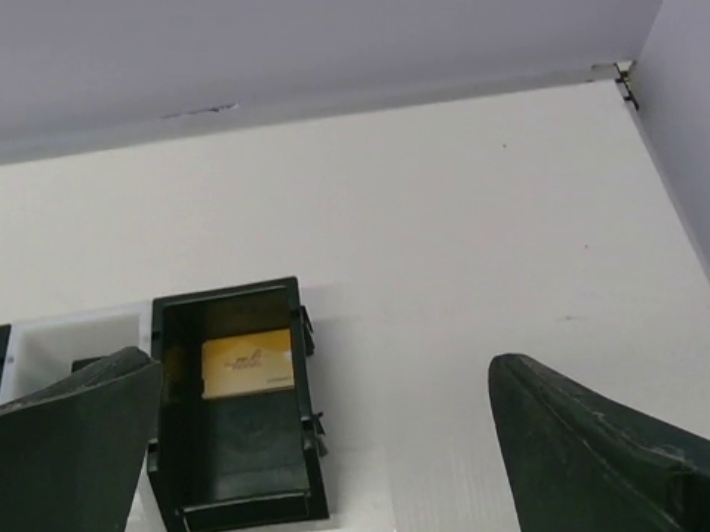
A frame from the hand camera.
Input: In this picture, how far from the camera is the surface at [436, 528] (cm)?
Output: ~43.1 cm
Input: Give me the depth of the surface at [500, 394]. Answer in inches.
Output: ~5.5 in
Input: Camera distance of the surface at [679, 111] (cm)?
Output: ~59.1 cm
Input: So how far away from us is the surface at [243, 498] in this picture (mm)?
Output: ~412 mm
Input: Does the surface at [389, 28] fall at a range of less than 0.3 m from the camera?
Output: nope
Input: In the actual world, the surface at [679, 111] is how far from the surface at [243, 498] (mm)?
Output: ~544 mm
